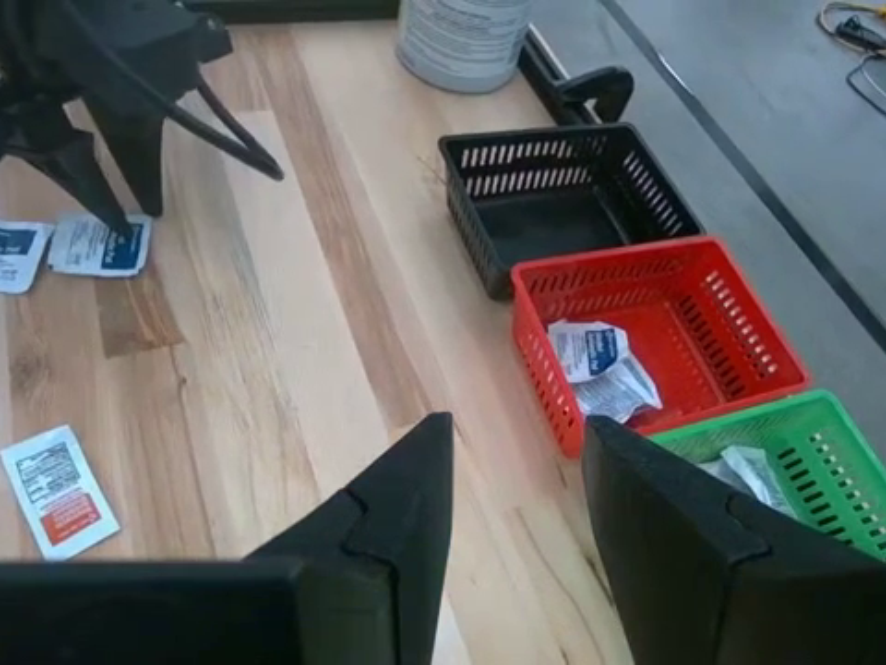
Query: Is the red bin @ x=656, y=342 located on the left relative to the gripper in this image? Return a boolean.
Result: False
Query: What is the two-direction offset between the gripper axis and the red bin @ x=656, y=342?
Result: Right: 119mm, down: 91mm
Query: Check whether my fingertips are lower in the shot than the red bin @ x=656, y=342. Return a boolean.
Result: True
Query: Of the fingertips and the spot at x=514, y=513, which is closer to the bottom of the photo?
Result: The spot at x=514, y=513
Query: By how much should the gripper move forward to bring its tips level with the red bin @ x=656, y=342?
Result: 279mm
